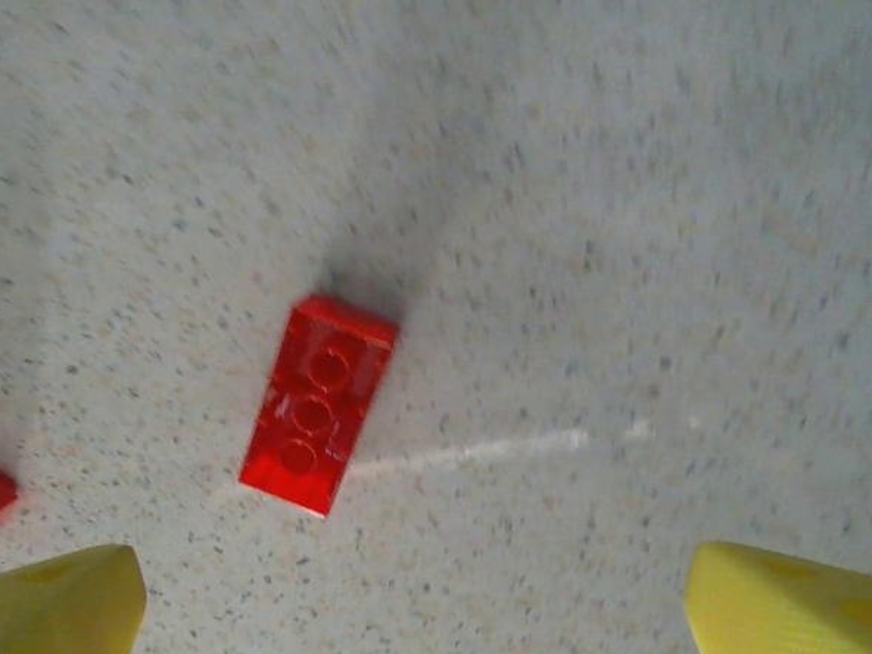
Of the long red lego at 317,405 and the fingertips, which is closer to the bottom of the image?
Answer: The fingertips are nearer the bottom of the image than the long red lego at 317,405.
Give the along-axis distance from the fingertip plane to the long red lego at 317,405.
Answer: Still 8.3 cm.
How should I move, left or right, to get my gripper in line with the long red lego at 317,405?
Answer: left
